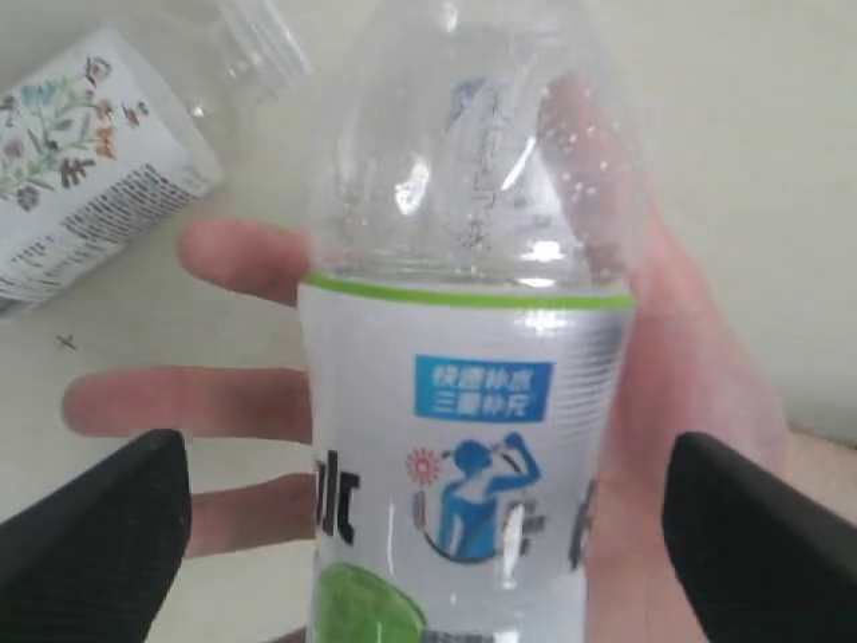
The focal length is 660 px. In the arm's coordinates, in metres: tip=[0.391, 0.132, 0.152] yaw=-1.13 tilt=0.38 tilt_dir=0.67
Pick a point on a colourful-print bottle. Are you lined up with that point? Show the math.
Colourful-print bottle: at (121, 133)
Going straight down, the gripper lands at: (456, 376)
Error right in the image ≈ -0.123 m
Error up in the image ≈ 0.091 m
Image right, in the arm's axes = (cos(yaw), sin(yaw)) = (cos(-1.13), sin(-1.13)) = (0.427, -0.904)
Image up, in the arm's axes = (-sin(yaw), cos(yaw)) = (0.904, 0.427)
Move = error right · image right + error up · image up = -0.123 · (0.427, -0.904) + 0.091 · (0.904, 0.427) = (0.030, 0.150) m
Goal = tip + move = (0.391, 0.132) + (0.030, 0.150) = (0.421, 0.282) m
Length of the move = √(0.030² + 0.150²) = 0.153 m
Lined up (within 0.02 m)? 0.153 ≥ 0.02, so no
